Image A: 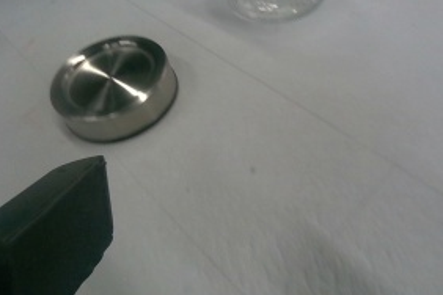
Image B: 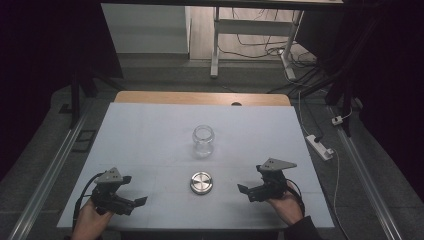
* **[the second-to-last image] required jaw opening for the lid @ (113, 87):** 2.6 inches
